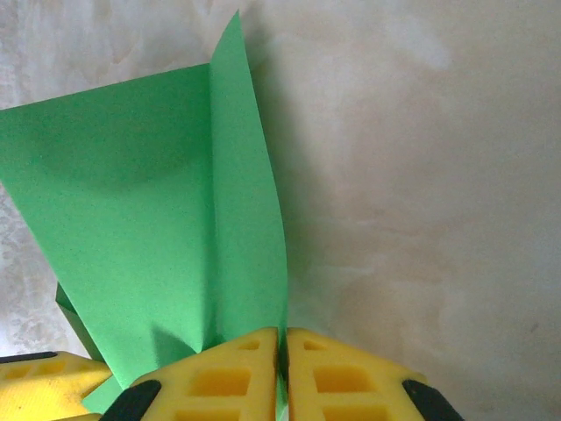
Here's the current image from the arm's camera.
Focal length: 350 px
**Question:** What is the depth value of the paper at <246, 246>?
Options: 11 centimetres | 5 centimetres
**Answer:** 11 centimetres

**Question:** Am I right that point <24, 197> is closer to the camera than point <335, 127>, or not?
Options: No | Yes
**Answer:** No

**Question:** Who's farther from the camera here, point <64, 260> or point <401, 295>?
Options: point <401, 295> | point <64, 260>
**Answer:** point <64, 260>

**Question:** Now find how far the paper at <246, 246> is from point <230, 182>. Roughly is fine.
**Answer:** 2 centimetres

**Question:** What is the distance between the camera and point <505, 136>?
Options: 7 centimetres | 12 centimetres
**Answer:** 7 centimetres

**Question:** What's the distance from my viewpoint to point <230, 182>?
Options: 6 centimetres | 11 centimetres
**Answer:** 11 centimetres

